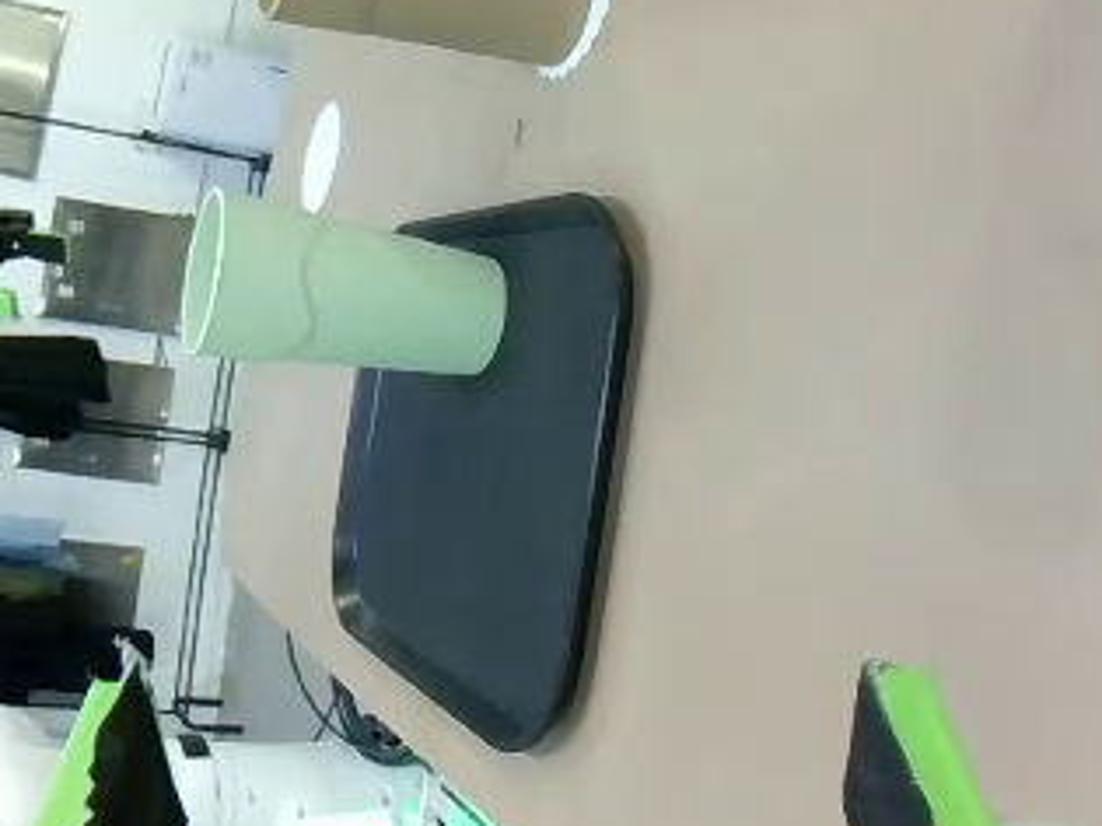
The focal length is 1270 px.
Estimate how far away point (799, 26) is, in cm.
46.5
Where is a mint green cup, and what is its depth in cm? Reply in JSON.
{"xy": [285, 281], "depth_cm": 60.9}
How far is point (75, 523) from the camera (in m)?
4.220
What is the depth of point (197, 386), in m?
4.362
